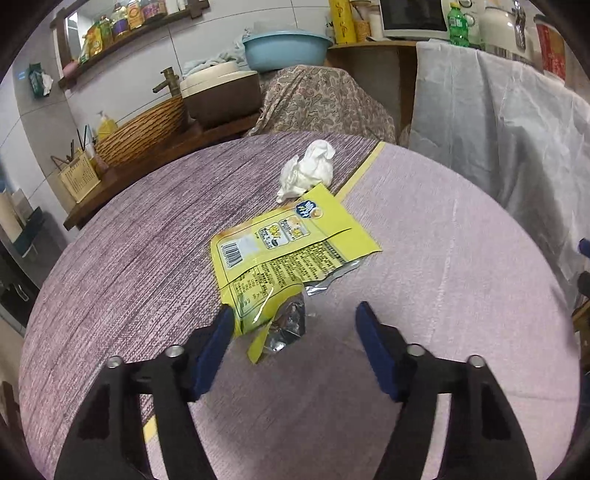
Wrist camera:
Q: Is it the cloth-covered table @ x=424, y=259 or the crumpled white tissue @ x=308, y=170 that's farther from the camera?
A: the crumpled white tissue
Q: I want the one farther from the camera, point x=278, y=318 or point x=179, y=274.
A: point x=179, y=274
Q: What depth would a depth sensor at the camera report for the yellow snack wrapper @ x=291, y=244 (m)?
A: 0.184 metres
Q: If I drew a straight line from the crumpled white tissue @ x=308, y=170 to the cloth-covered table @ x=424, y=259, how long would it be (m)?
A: 0.134 metres
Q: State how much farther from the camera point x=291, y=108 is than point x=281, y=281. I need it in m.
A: 0.437 metres
